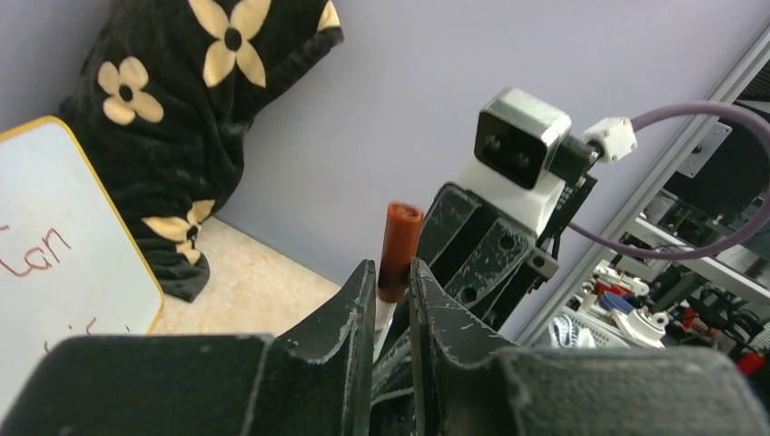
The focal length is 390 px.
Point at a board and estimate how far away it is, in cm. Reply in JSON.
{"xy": [78, 283], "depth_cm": 40.6}
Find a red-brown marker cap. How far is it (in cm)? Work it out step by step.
Pixel: (405, 215)
Edge pixels: (382, 250), (414, 255)
Size in the image = √((414 − 382)² + (255 − 250)²) = 32 px
Actual size ≈ 1.1 cm
Depth = focal length × actual size / size in the image = 390 × 1.1 / 32 = 13.4 cm
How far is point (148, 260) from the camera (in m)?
0.62
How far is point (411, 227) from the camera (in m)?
0.13
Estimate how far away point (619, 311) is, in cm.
137.5
